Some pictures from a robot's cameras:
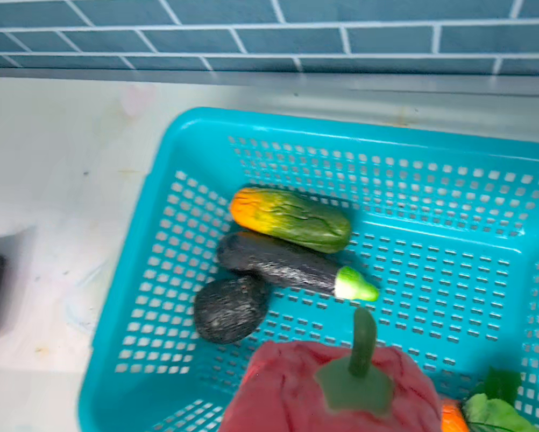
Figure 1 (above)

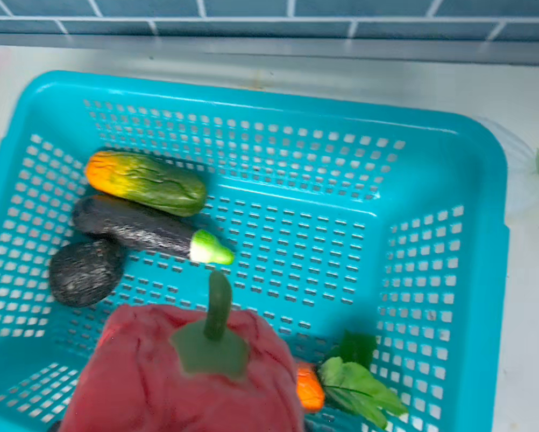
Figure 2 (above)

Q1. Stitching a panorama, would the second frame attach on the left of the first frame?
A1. no

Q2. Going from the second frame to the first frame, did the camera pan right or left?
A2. left

